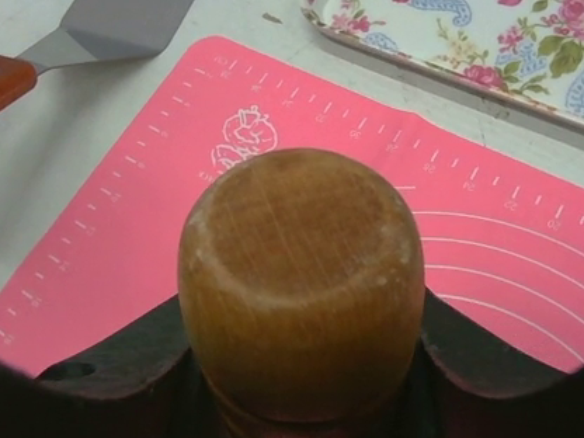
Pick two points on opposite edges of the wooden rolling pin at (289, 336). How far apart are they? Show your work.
True size ≈ 3.0 cm
Opposite edges: (188, 336), (417, 336)
Size in pixels = 417 - 188 = 229 px
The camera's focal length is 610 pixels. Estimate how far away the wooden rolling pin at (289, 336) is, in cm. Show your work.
Depth = focal length × true size / size in pixels = 610 × 3.0 / 229 = 8.0 cm
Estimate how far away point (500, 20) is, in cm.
29.6
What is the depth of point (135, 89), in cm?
31.6
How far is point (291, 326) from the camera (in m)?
0.07
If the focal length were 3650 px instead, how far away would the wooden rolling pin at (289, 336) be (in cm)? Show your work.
Depth = focal length × true size / size in pixels = 3650 × 3.0 / 229 = 47.8 cm
